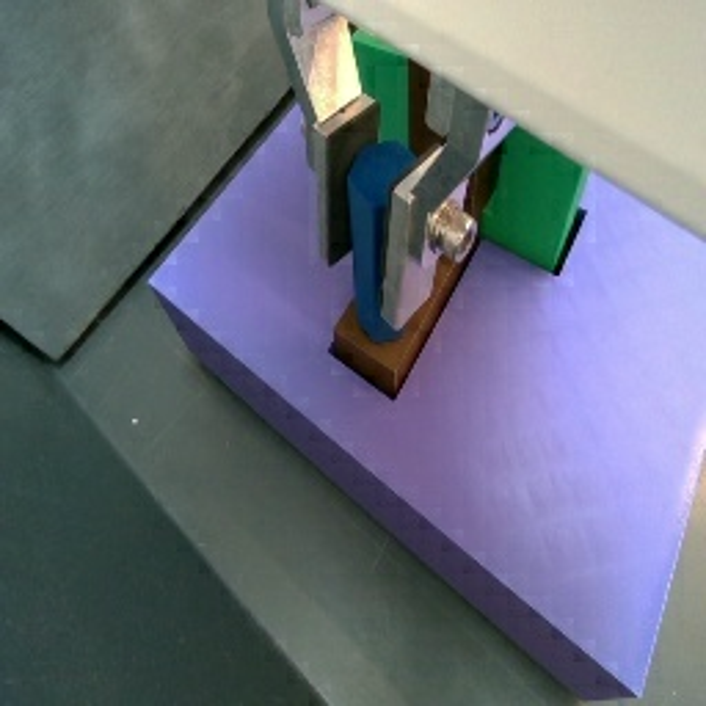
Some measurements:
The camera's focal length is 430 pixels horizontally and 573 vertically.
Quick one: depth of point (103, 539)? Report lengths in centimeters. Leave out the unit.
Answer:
16.9
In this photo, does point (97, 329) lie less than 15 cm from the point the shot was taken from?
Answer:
Nope
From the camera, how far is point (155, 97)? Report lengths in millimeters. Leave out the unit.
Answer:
296
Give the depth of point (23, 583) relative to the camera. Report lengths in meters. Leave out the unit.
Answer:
0.124
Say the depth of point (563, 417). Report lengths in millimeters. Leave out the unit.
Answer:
158
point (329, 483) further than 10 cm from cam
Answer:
Yep
